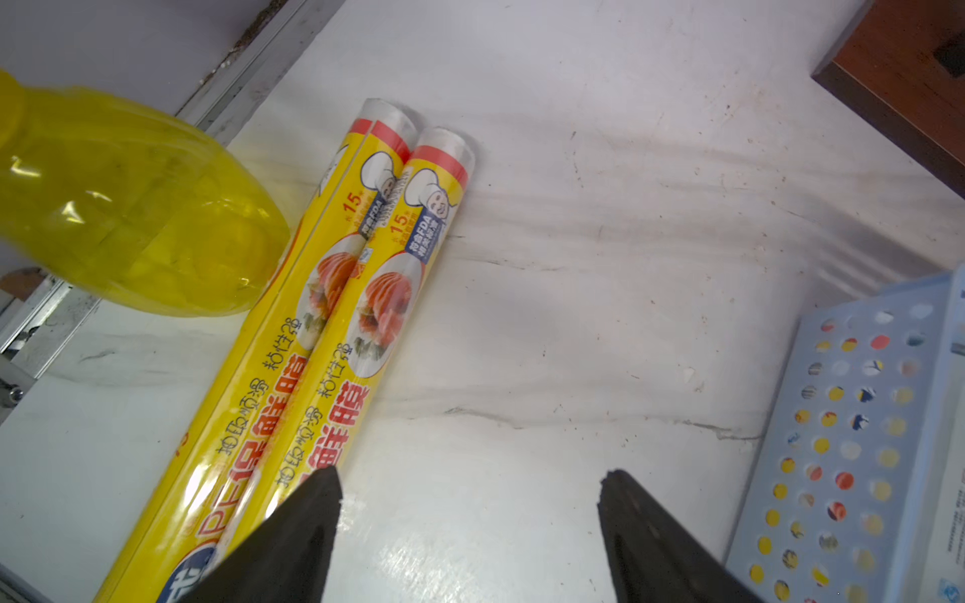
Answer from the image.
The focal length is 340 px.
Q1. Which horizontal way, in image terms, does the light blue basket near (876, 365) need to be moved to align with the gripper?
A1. left

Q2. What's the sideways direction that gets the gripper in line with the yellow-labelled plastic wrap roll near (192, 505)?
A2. left

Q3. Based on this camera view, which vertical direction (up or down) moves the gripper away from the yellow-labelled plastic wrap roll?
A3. up

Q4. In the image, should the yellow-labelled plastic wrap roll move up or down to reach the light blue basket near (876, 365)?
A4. up

